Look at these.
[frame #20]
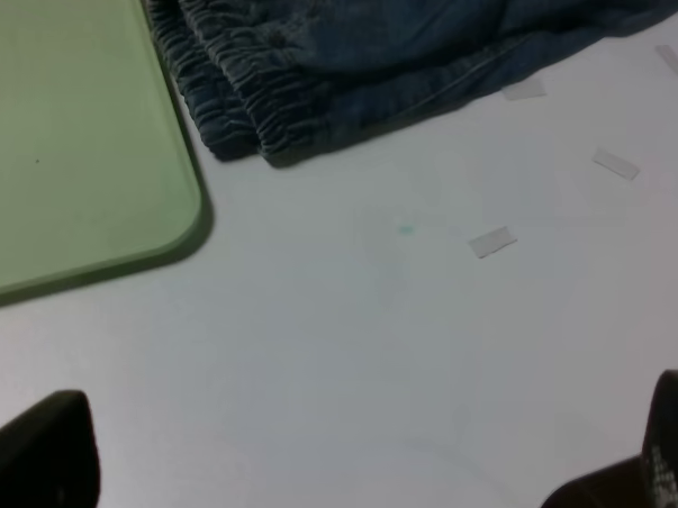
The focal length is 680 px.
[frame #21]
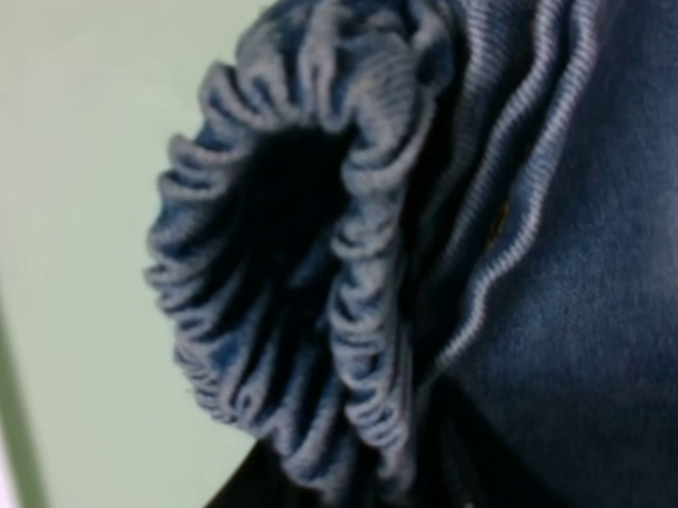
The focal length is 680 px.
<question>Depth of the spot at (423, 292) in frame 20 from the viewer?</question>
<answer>391 mm</answer>
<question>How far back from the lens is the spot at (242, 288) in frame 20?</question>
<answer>382 mm</answer>
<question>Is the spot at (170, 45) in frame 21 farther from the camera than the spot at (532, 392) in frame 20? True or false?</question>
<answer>false</answer>
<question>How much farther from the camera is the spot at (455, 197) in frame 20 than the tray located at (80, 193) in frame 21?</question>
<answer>189 mm</answer>
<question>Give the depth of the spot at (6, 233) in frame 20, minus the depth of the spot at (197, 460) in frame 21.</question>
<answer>139 mm</answer>
